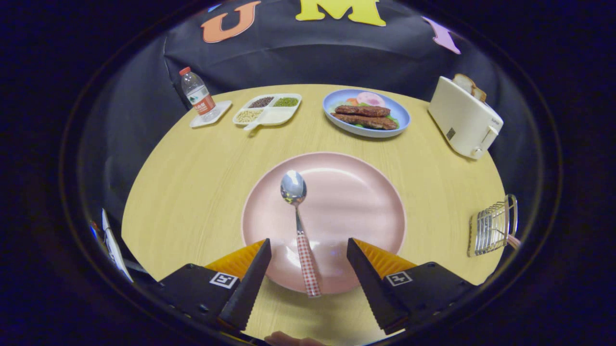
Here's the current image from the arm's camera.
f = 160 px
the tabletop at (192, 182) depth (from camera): 9.2 inches
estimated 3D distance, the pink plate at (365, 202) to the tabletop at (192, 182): 12.1 inches
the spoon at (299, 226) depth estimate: 6.9 inches
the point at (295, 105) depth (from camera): 13.4 inches
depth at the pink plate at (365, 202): 8.0 inches
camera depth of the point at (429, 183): 8.7 inches
